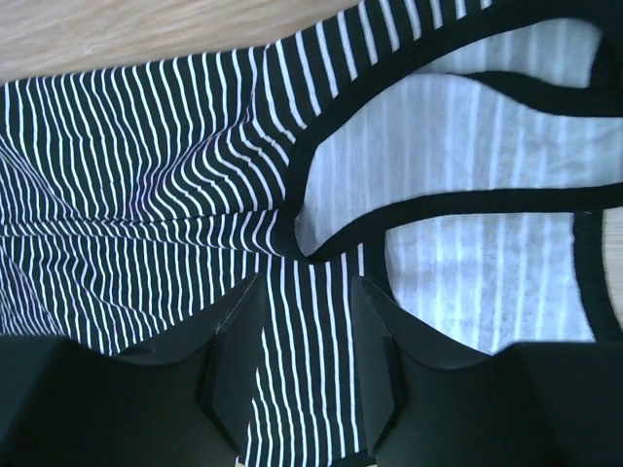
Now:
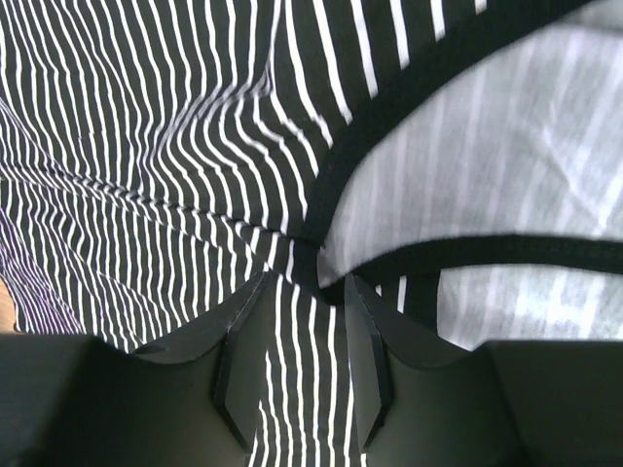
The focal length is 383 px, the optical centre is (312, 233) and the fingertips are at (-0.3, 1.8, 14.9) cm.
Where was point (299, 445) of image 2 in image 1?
[299, 427]
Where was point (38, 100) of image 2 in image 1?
[64, 163]
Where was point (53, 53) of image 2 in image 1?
[79, 126]
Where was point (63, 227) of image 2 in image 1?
[76, 269]
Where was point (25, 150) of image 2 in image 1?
[45, 206]
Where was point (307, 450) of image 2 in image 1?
[306, 431]
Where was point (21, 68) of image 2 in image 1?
[51, 140]
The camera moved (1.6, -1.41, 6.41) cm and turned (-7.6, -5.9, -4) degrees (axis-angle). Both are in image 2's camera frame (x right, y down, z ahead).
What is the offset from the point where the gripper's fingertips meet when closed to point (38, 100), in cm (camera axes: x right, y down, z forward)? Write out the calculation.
Match in image 1: (64, 163)
Lens distortion: small
With the camera's turn undone = (64, 163) rotated by (7.6, 5.9, 4) degrees = (116, 99)
Parallax in x = 116 − 38 = 78 px
Pixels from centre = 116 − 312 = -196 px
Depth = (focal length × move right − pixels from centre × move ahead) / parallax = (383 × 1.6 − (-196) × 6.41) / 78 = (612.8 − (-1256.36)) / 78 = 1869.16 / 78 = 24.0 cm
Right of the camera ≈ -17.5 cm
Down from the camera ≈ -8.4 cm
From the fingertips = (right, down, depth) − fingertips = (-17.5, -8.4, 24.0) − (-0.3, 1.8, 14.9) = (-17.2, -10.2, 9.1) cm
Is that point where the fingertips would close? no
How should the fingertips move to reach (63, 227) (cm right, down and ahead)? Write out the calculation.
Match in image 1: (76, 269)
Lens distortion: small
With the camera's turn undone = (76, 269) rotated by (7.6, 5.9, 4) degrees = (127, 203)
Parallax in x = 127 − 63 = 64 px
Pixels from centre = 127 − 312 = -185 px
Depth = (focal length × move right − pixels from centre × move ahead) / parallax = (383 × 1.6 − (-185) × 6.41) / 64 = (612.8 − (-1185.85)) / 64 = 1798.65 / 64 = 28.1 cm
Right of the camera ≈ -18.5 cm
Down from the camera ≈ -0.4 cm
From the fingertips = (right, down, depth) − fingertips = (-18.5, -0.4, 28.1) − (-0.3, 1.8, 14.9) = (-18.2, -2.2, 13.2) cm
Is that point where the fingertips would close? no
